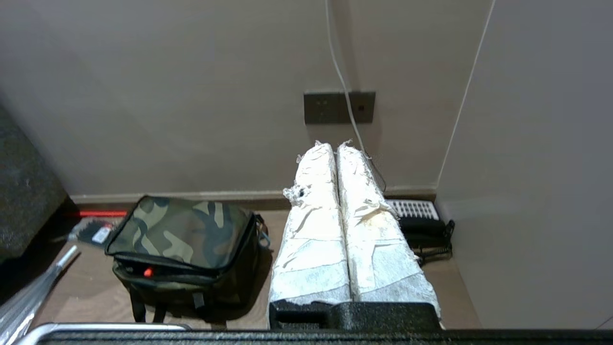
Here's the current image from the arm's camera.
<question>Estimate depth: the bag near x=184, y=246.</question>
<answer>71.8 cm</answer>
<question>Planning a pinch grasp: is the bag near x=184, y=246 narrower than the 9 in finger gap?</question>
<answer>No</answer>
